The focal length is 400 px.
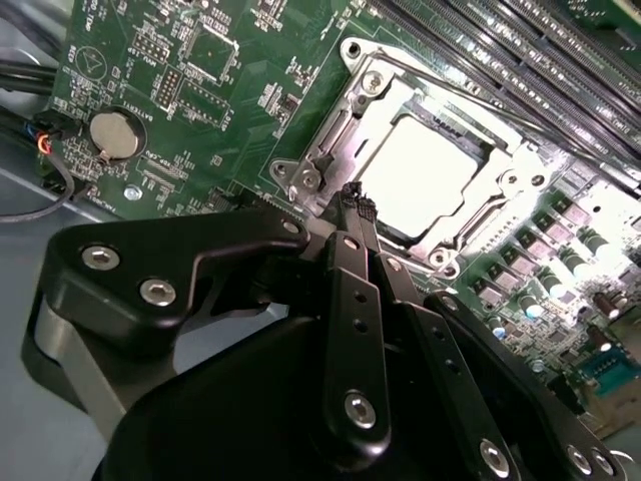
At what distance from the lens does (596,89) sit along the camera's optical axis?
0.146 metres

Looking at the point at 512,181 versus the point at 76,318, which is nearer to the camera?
the point at 76,318

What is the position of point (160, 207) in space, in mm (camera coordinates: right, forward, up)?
(-74, 185, 14)

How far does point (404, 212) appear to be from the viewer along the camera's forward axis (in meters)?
0.170

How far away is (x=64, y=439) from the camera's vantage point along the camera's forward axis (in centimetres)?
26.7

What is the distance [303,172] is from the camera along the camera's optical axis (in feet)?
0.545

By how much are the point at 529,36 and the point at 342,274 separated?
113mm

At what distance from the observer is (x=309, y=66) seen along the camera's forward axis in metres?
0.151

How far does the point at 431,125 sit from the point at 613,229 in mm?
100

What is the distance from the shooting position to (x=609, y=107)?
5.88 inches

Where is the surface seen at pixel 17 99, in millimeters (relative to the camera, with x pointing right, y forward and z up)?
(-137, 178, 63)

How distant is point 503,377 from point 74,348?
3.64 inches

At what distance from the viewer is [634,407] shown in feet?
0.647

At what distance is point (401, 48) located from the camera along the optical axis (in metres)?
0.145

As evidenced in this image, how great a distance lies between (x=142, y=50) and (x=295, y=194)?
0.082 meters

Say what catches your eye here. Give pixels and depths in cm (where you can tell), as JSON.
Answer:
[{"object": "cpu cover", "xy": [337, 136], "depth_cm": 15.7}, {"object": "thin wire lever", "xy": [440, 83]}]

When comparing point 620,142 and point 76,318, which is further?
point 620,142
